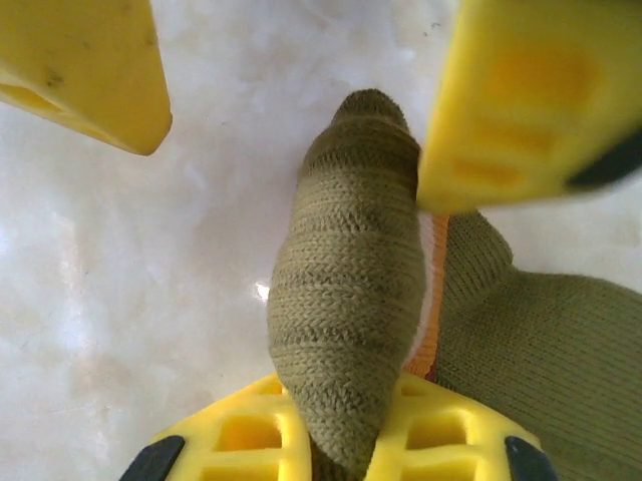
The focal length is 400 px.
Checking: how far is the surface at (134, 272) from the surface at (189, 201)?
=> 2.5 cm
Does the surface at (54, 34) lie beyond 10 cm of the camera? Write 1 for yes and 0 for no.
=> 0
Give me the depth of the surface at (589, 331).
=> 11.9 cm
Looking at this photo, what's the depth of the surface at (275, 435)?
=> 7.1 cm
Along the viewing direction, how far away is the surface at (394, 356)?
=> 6.9 cm
